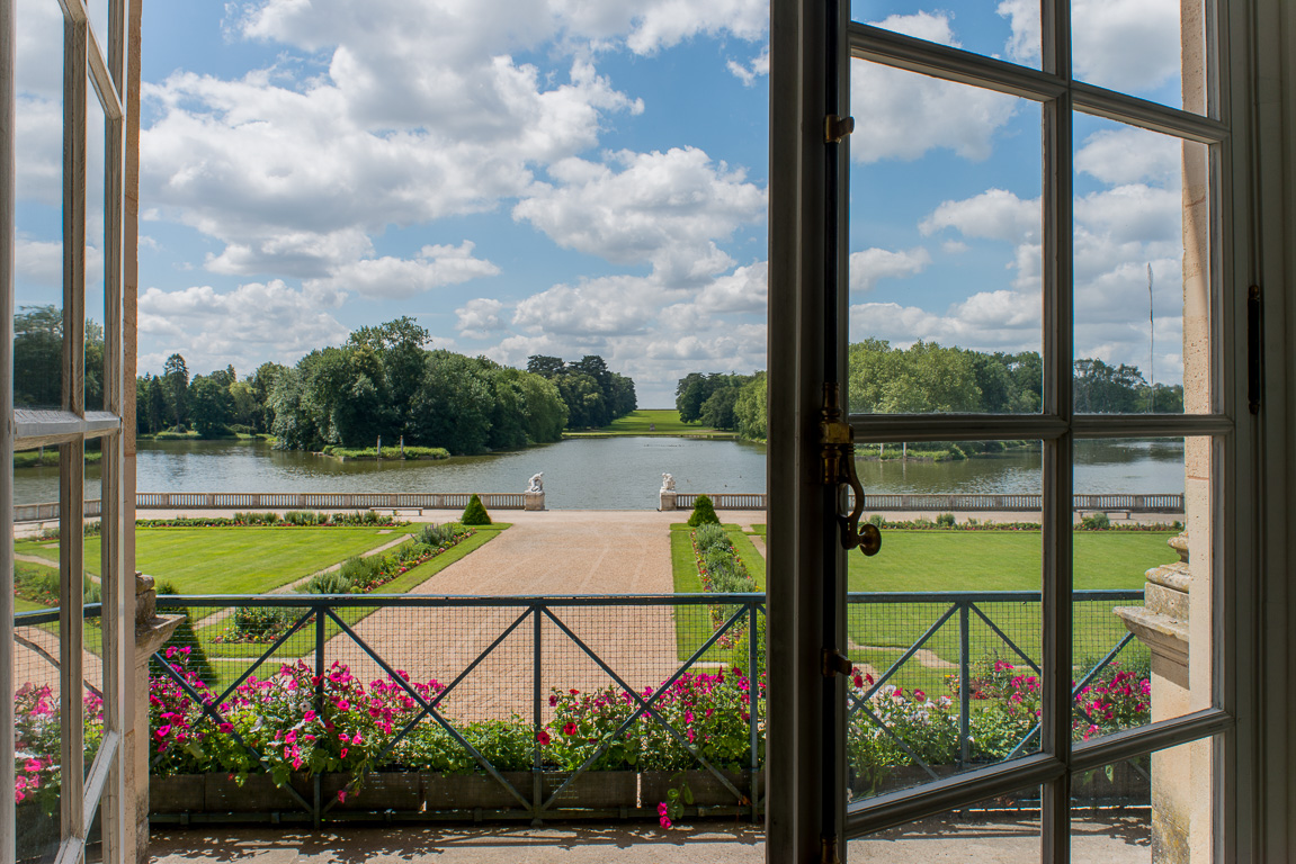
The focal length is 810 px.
In real life, the balcony railing at pixel (535, 700) is about 4.1 metres long.
The vector from the window latch at pixel (843, 474) to the balcony railing at pixel (535, 700) has a length of 2.3 metres.
Judging by eye, the window latch at pixel (843, 474) is 0.9 metres from the camera.
The longest measurement of the window latch at pixel (843, 474) is around 0.2 metres.
